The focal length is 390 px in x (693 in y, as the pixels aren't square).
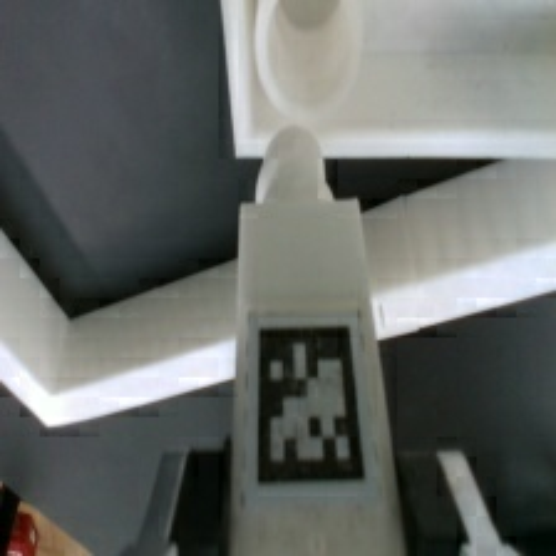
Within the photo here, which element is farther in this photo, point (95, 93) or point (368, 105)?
point (95, 93)

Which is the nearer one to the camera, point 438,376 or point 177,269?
point 177,269

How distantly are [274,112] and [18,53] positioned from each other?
0.357 feet

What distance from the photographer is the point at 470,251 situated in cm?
16.8

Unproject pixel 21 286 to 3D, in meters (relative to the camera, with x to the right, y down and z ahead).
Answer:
(-0.143, 0.004, 0.216)

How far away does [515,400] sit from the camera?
0.275 metres

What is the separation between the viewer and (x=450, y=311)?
178mm

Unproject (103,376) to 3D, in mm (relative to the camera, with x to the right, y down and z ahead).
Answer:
(-100, 32, 220)

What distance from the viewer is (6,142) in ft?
0.596

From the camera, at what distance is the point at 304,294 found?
8.3 centimetres

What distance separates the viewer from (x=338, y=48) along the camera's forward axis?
0.130 metres

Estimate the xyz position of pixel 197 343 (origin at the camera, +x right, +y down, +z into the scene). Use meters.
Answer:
(-0.044, 0.021, 0.205)

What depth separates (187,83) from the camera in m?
0.164

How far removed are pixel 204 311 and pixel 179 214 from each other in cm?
3.2

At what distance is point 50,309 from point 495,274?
23.6 centimetres

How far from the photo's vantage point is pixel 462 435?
0.985 feet

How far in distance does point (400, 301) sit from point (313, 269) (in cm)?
10.3

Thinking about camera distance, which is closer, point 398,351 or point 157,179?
point 157,179

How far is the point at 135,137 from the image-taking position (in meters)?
0.178

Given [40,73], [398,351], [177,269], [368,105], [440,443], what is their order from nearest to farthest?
[368,105], [40,73], [177,269], [398,351], [440,443]

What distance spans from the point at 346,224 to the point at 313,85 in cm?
5.0

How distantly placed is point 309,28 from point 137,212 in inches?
4.17

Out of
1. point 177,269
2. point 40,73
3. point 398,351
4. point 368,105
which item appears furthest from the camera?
point 398,351
